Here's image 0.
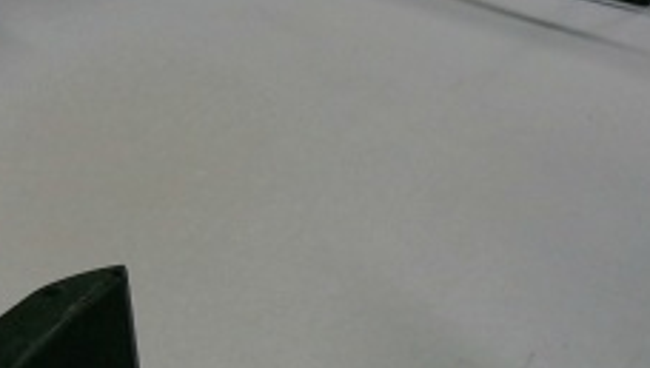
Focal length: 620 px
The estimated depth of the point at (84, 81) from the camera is 31.0 cm.
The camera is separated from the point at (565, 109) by 20.7 cm.
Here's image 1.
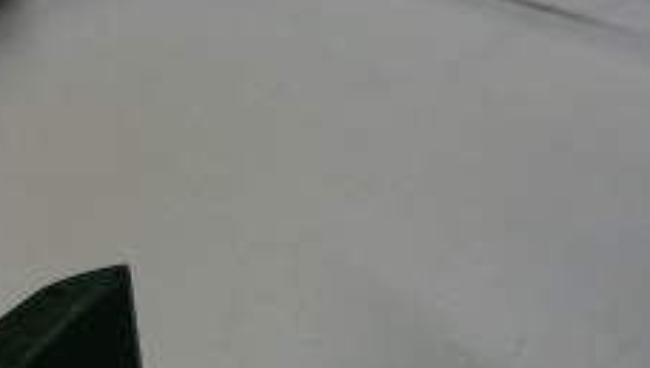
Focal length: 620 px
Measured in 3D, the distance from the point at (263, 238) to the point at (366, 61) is 8.9 cm.
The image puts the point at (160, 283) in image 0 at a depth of 20.3 cm.
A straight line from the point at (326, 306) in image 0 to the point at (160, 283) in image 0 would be 5.9 cm long.
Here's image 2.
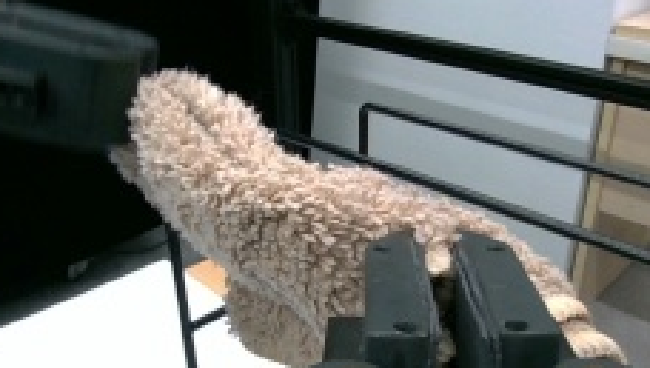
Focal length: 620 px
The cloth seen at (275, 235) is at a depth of 12.3 cm.
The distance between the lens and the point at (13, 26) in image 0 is 37.4 cm.
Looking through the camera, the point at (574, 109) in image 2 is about 131.0 cm away.
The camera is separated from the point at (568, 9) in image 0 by 24.7 cm.
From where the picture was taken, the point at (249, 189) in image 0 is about 22.3 cm away.
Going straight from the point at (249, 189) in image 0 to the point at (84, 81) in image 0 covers 13.3 cm.
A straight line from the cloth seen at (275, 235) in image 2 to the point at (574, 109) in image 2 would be 131.9 cm long.
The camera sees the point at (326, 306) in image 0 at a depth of 17.8 cm.
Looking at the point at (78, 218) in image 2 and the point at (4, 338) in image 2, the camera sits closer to the point at (4, 338) in image 2.
